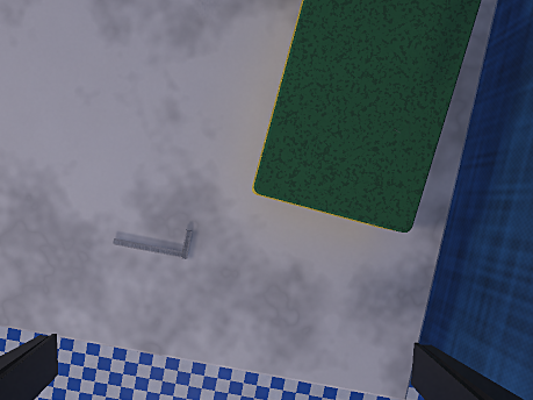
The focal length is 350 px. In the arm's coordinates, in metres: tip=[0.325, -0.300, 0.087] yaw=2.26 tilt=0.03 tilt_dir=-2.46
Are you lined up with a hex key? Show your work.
Hex key: pixel (158, 249)
Where the gripper would land: (235, 282)
Error right in the image ≈ -0.042 m
Error up in the image ≈ 0.018 m
Image right, in the arm's axes = (cos(yaw), sin(yaw)) = (cos(2.26), sin(2.26)) = (-0.636, 0.772)
Image up, in the arm's axes = (-sin(yaw), cos(yaw)) = (-0.772, -0.636)
Move = error right × image right + error up × image up = -0.042 × (-0.636, 0.772) + 0.018 × (-0.772, -0.636) = (0.013, -0.044) m
Goal = tip + move = (0.325, -0.300) + (0.013, -0.044) = (0.338, -0.344) m
Length of the move = √(0.013² + (-0.044)²) = 0.046 m
Lined up (within 0.02 m)? 0.046 ≥ 0.02, so no
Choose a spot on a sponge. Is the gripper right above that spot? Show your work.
Sponge: pixel (367, 84)
Where the gripper would land: (235, 282)
Error right in the image ≈ 0.056 m
Error up in the image ≈ 0.098 m
Image right, in the arm's axes = (cos(yaw), sin(yaw)) = (cos(2.26), sin(2.26)) = (-0.636, 0.772)
Image up, in the arm's axes = (-sin(yaw), cos(yaw)) = (-0.772, -0.636)
Move = error right × image right + error up × image up = 0.056 × (-0.636, 0.772) + 0.098 × (-0.772, -0.636) = (-0.111, -0.019) m
Goal = tip + move = (0.325, -0.300) + (-0.111, -0.019) = (0.214, -0.319) m
Length of the move = √((-0.111)² + (-0.019)²) = 0.113 m
Lined up (within 0.02 m)? 0.113 ≥ 0.02, so no
